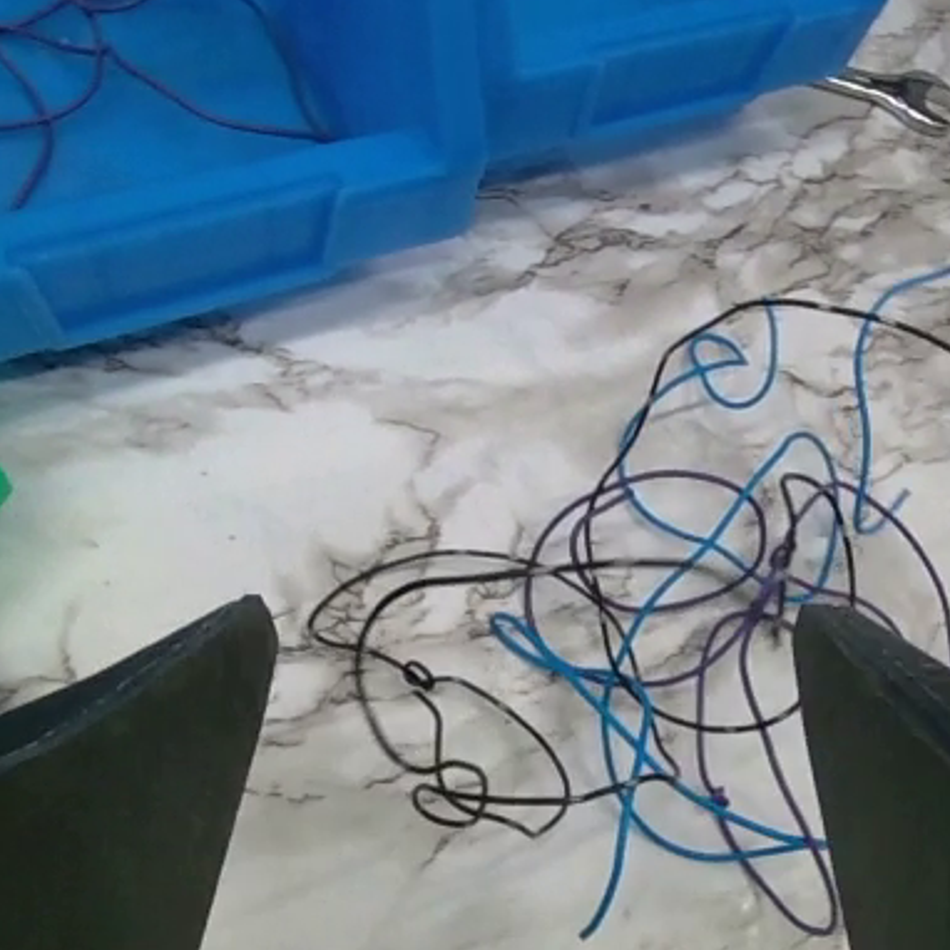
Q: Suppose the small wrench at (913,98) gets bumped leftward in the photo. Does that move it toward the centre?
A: Yes
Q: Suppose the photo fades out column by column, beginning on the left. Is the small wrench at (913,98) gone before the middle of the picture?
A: No
